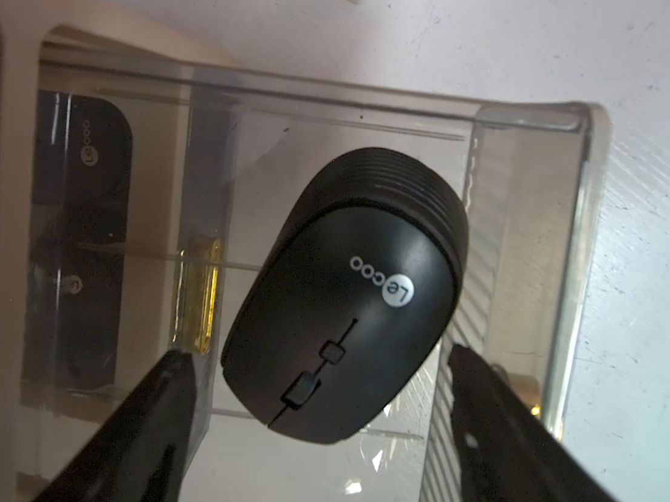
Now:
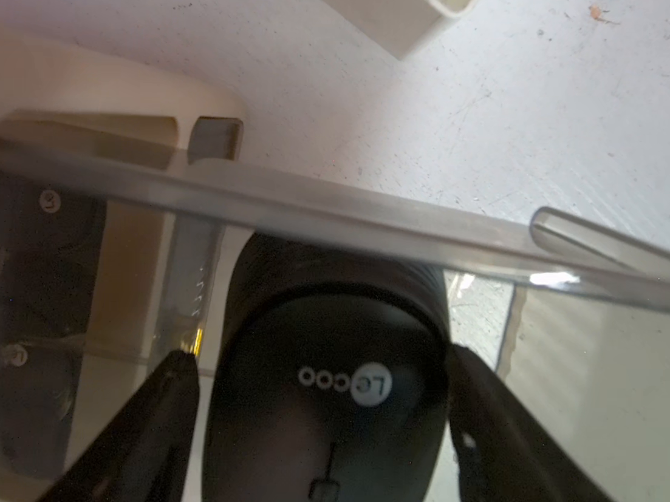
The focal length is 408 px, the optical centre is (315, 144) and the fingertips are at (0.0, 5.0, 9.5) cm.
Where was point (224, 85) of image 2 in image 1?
[210, 52]
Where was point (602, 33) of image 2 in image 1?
out of view
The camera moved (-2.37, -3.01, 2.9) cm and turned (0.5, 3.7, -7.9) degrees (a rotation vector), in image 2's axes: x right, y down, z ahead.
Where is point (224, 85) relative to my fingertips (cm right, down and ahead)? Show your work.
Same point in image 1: (210, 52)
Lens distortion: small
Corrected for the turn = (210, 52) rotated by (-0.5, -3.7, 7.9) degrees = (195, 39)
Parallax in y = 39 − 85 = -46 px
Pixels from centre = 39 − 144 = -105 px
Depth = (focal length × move down − pixels from centre × move ahead) / parallax = (408 × (-3.01) − (-105) × 2.9) / (-46) = (-1228.08 − (-304.5)) / (-46) = -923.58 / (-46) = 20.1 cm
Right of the camera ≈ -4.5 cm
Down from the camera ≈ -2.7 cm
Offset = (right, down, depth) − fingertips = (-4.5, -2.7, 20.1) − (0.0, 5.0, 9.5) = (-4.5, -7.7, 10.6) cm
Would closing now pinch that exact spot? no
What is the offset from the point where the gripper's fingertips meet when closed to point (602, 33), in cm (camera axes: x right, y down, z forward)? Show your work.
Same point in image 1: out of view, so can't triangulate
Depth ≈ 19.5 cm
Right of the camera ≈ 13.7 cm
Down from the camera ≈ -5.0 cm
Offset = (right, down, depth) − fingertips = (13.7, -5.0, 19.5) − (0.0, 5.0, 9.5) = (13.7, -10.0, 10.0) cm
Would closing now pinch that exact spot? no
